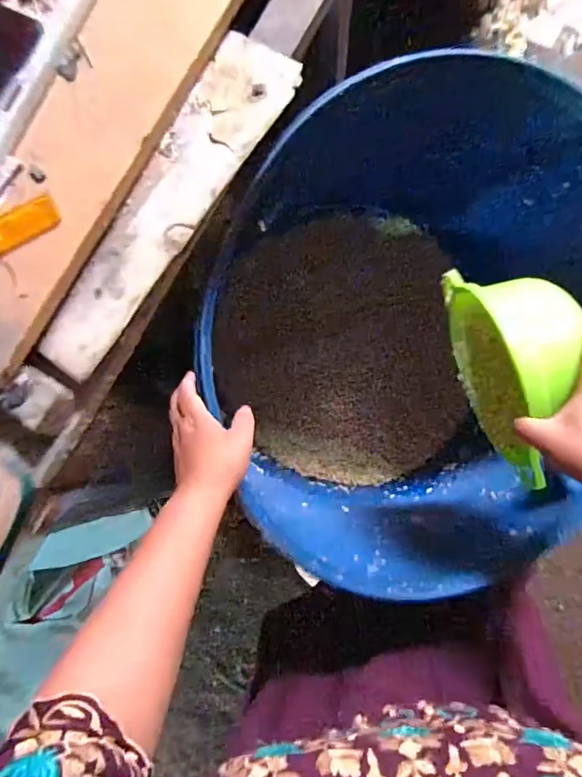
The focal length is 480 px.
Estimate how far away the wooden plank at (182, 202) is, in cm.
40.8
